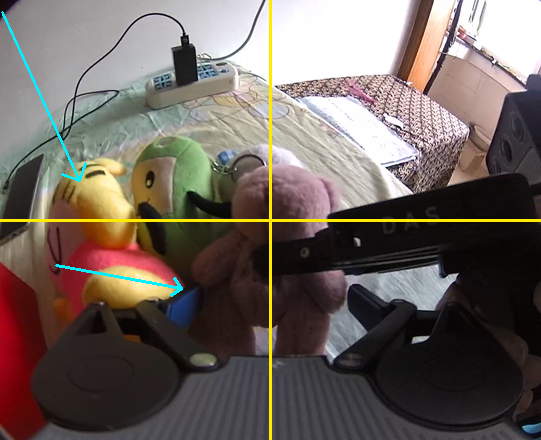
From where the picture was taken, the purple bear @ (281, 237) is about thirteen centimetres away.
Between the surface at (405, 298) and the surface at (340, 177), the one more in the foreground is the surface at (405, 298).
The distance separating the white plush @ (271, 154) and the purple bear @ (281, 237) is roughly nine centimetres.
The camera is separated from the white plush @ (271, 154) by twenty centimetres.
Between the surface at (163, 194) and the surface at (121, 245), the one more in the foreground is the surface at (121, 245).
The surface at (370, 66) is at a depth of ninety centimetres.
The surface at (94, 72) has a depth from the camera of thirty-six centimetres.
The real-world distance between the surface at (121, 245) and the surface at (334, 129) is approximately thirty-four centimetres.
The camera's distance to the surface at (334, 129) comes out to thirty-six centimetres.
